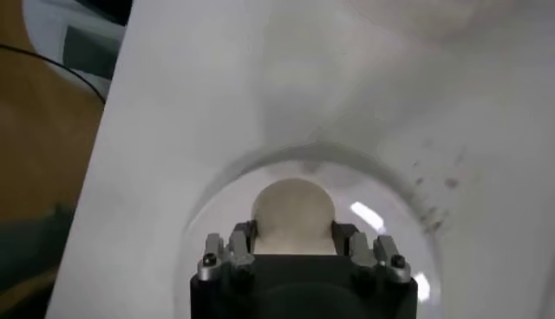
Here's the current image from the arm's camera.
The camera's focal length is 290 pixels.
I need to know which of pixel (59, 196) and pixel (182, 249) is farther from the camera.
Pixel (59, 196).
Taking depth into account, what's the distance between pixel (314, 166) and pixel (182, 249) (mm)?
184 millimeters.
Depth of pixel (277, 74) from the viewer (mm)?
352 millimeters.
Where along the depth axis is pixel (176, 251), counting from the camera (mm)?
354 millimeters.
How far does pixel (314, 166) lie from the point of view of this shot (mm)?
334 millimeters.
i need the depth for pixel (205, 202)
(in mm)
353 millimeters.
